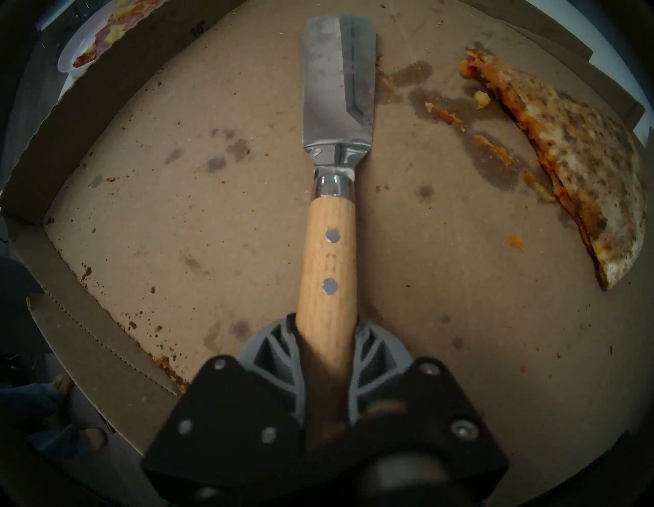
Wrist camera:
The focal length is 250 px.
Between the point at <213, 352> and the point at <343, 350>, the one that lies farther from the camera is the point at <213, 352>.
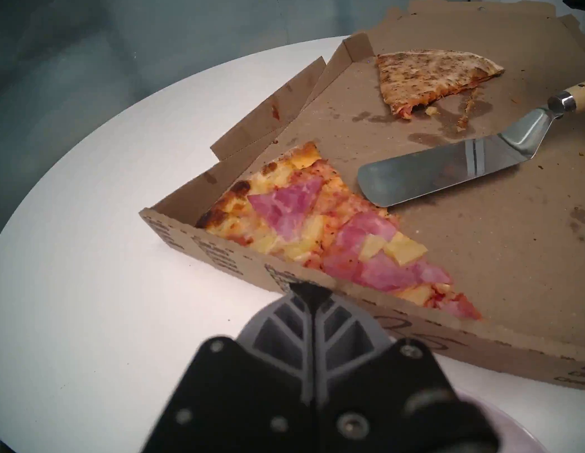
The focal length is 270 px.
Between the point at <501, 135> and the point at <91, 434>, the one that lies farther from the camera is the point at <501, 135>.
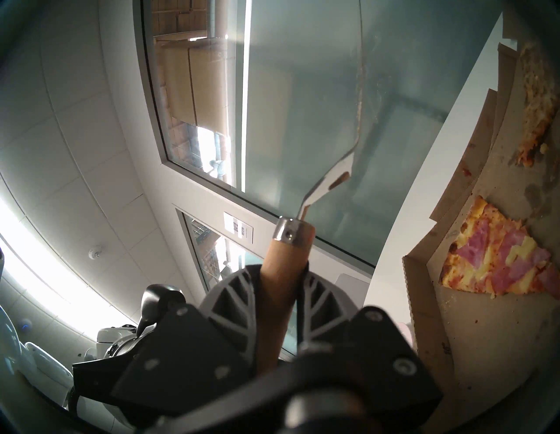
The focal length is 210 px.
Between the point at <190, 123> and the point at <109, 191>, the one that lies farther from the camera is the point at <109, 191>.
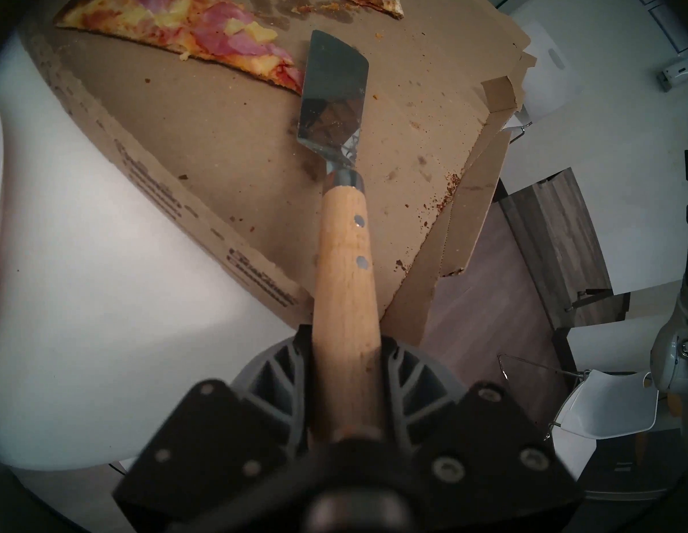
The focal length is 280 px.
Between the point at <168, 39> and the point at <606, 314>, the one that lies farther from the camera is the point at <606, 314>.
